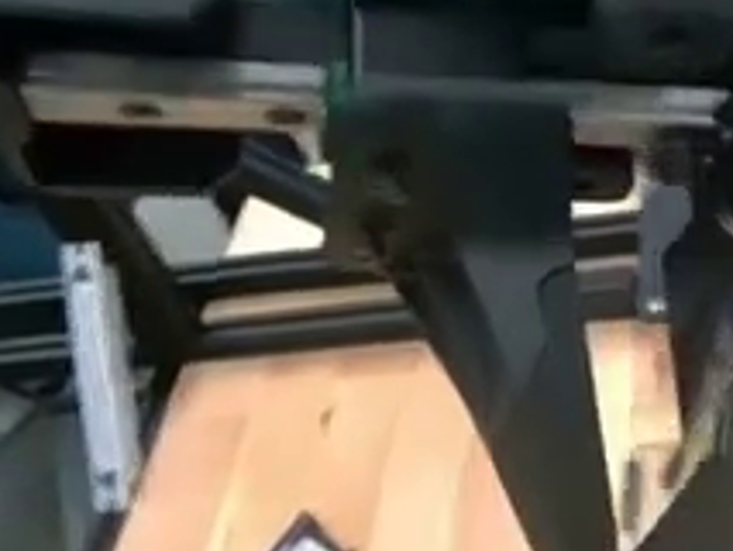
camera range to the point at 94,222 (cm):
68.4
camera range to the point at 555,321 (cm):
15.9
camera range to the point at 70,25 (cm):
15.7
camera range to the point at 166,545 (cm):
65.7
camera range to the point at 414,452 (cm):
63.9
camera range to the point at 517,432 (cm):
15.5
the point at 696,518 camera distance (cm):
8.5
